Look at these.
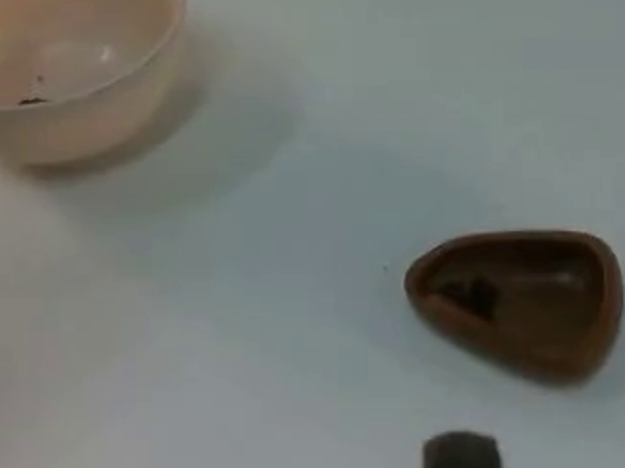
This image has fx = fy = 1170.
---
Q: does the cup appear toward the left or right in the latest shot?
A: Right.
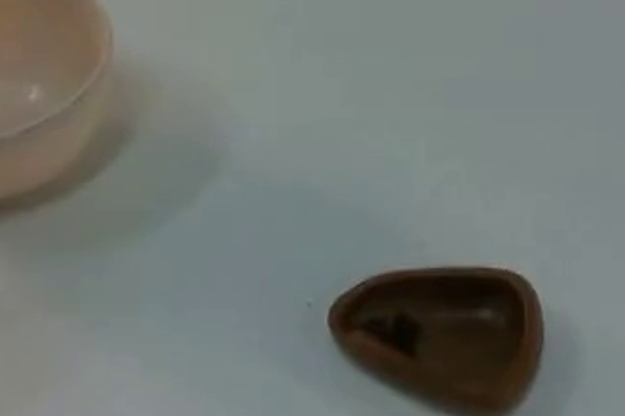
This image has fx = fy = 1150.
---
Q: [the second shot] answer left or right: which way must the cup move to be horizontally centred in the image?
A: Left.
